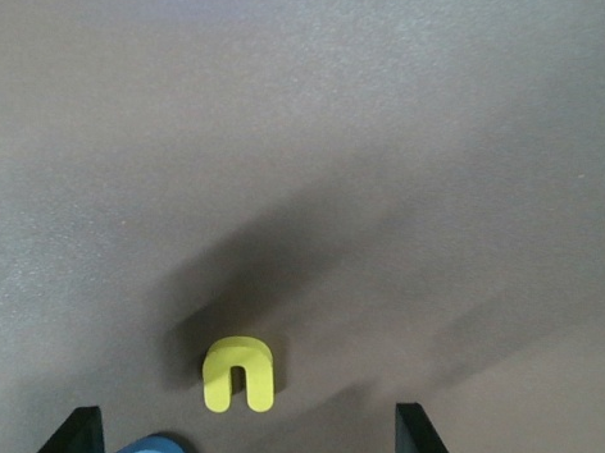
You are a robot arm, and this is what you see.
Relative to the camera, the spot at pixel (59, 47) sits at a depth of 146 mm.
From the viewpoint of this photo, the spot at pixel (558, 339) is 171 mm away.
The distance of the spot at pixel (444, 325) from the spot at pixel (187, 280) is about 87 mm.
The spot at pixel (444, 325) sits 168 mm from the camera.
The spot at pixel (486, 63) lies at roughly 150 mm from the camera.
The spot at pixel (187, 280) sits 163 mm from the camera.
